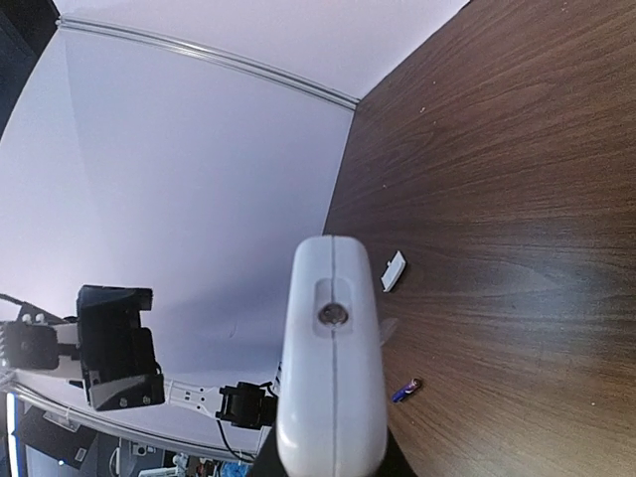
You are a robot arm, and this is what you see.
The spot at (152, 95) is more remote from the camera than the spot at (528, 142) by forty-eight centimetres.
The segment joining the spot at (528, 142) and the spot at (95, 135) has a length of ninety centimetres.
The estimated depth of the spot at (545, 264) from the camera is twenty-two centimetres.
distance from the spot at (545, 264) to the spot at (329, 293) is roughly twenty-four centimetres
